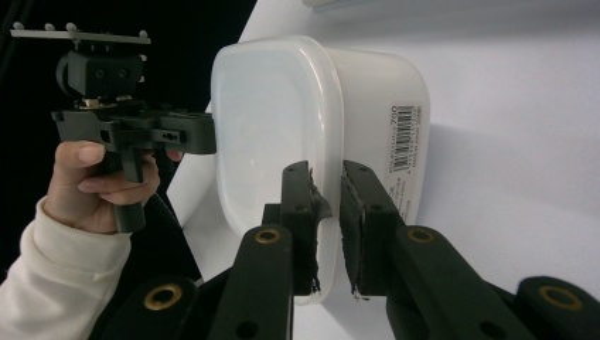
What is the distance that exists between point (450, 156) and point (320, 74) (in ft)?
0.33

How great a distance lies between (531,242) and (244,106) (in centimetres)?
14.8

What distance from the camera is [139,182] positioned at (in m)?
0.24

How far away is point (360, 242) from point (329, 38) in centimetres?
24.7

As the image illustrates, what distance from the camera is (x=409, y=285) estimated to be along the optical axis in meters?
0.06

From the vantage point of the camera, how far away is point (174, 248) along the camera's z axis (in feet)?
4.30

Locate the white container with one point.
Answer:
(283, 112)

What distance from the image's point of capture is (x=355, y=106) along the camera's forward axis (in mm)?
111

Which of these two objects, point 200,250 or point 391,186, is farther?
point 200,250

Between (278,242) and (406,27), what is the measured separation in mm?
199

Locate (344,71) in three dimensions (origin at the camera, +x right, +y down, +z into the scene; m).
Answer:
(0.017, -0.036, 0.113)

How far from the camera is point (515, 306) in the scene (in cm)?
5.7

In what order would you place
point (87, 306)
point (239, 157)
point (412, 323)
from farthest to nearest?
point (87, 306) → point (239, 157) → point (412, 323)

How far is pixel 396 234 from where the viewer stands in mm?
72

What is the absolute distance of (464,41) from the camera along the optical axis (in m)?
0.17

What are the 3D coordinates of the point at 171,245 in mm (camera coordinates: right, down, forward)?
(-540, 322, 1299)

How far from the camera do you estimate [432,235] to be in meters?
0.07

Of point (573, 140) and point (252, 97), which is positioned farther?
point (252, 97)
